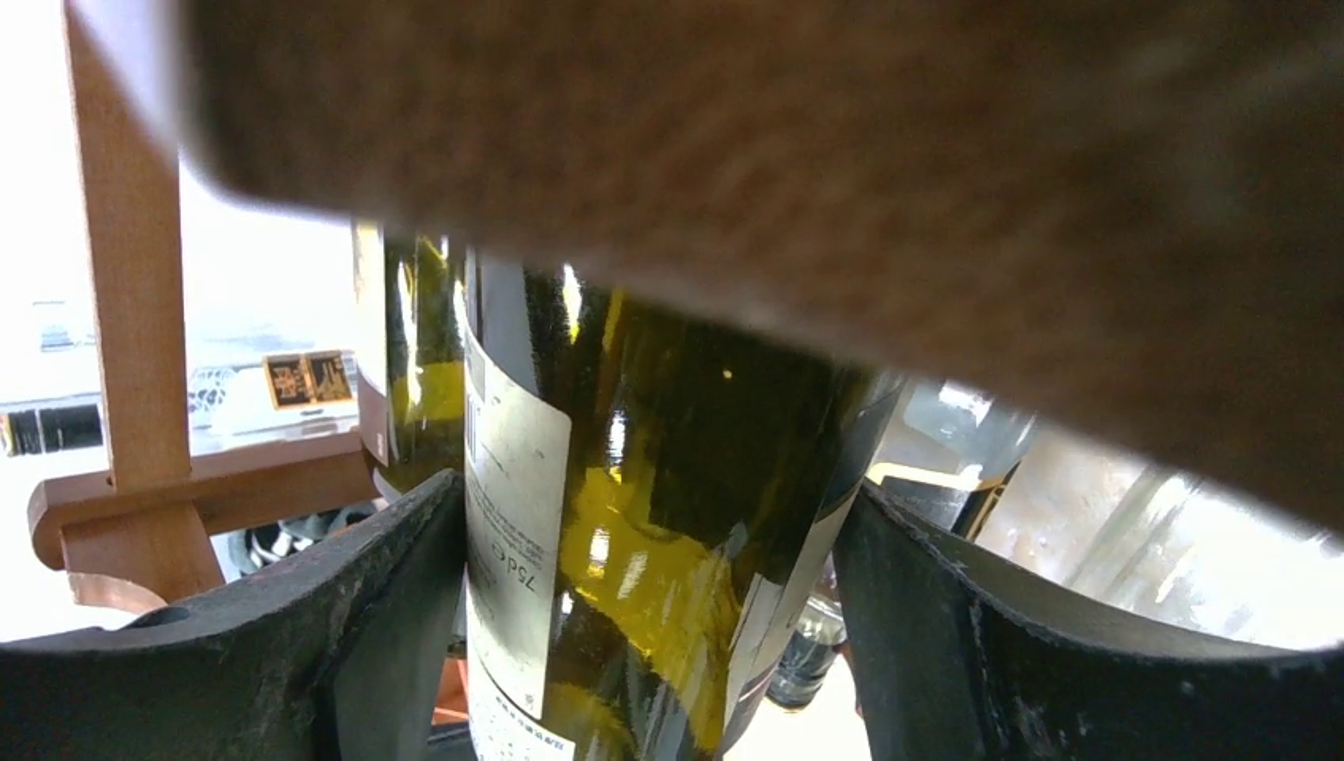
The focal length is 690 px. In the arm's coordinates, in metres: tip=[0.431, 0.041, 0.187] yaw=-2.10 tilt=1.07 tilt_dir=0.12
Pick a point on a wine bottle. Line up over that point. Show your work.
Wine bottle: pixel (959, 436)
Going straight down, the gripper lands at: (904, 427)
Gap right in the image ≈ 0.016 m
Gap up in the image ≈ -0.001 m
Image right, in the arm's axes = (cos(yaw), sin(yaw)) = (cos(-2.10), sin(-2.10)) = (-0.505, -0.863)
Image up, in the arm's axes = (-sin(yaw), cos(yaw)) = (0.863, -0.505)
Move = gap right * image right + gap up * image up = 0.016 * (-0.505, -0.863) + (-0.001) * (0.863, -0.505) = (-0.009, -0.013) m
Target = tip + move = (0.431, 0.041) + (-0.009, -0.013) = (0.422, 0.028) m
Distance to move = sqrt((-0.009)^2 + (-0.013)^2) = 0.016 m
Already lined up (within 0.02 m)? 0.016 < 0.02, so yes
